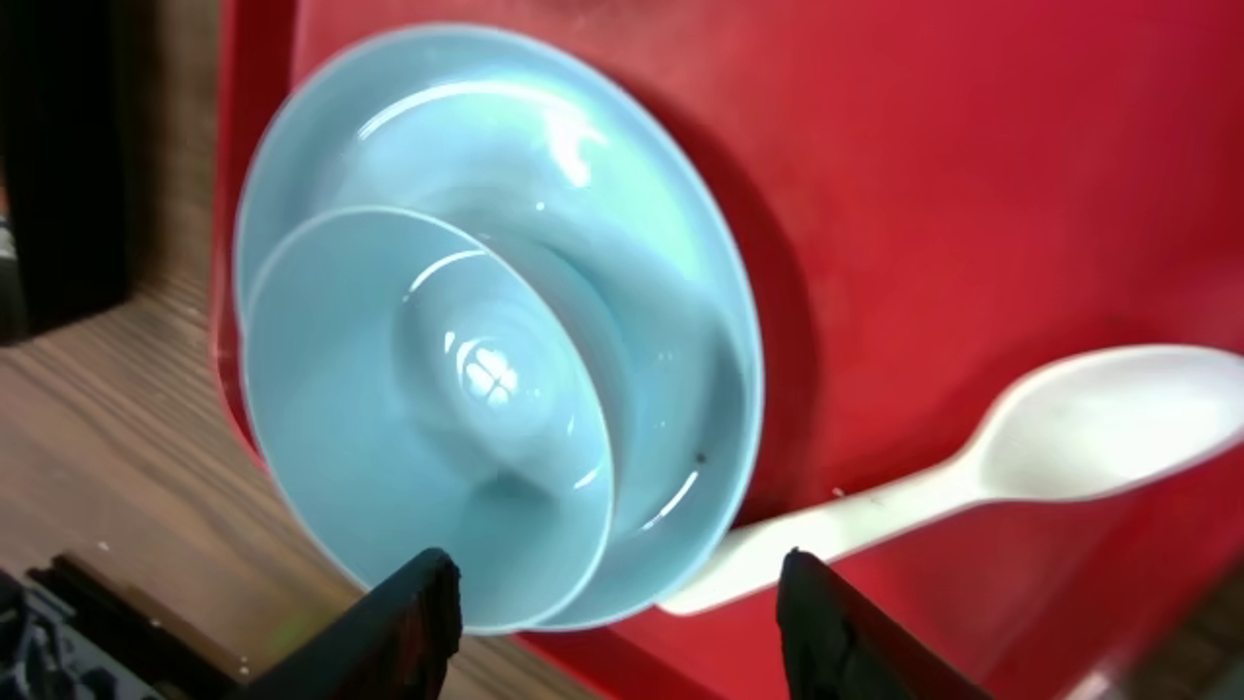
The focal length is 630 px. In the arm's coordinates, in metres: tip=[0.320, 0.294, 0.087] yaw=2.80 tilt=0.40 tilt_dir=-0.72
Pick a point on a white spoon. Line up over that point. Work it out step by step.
White spoon: at (1120, 415)
Spot straight below the gripper: (728, 402)
Offset right in the picture ≈ 0.085 m
Offset up in the picture ≈ 0.010 m (as if seen from straight overhead; perspective puts the point's pixel below the landing spot)
Picture right, in the arm's axes = (cos(yaw), sin(yaw)) = (cos(2.80), sin(2.80)) = (-0.942, 0.335)
Picture up, in the arm's axes = (-sin(yaw), cos(yaw)) = (-0.335, -0.942)
Move = offset right × picture right + offset up × picture up = 0.085 × (-0.942, 0.335) + 0.010 × (-0.335, -0.942) = (-0.083, 0.019) m
New position = tip + move = (0.320, 0.294) + (-0.083, 0.019) = (0.237, 0.313) m
Length of the move = √((-0.083)² + 0.019²) = 0.085 m
Lined up before moving (within 0.02 m)? 0.085 ≥ 0.02, so no
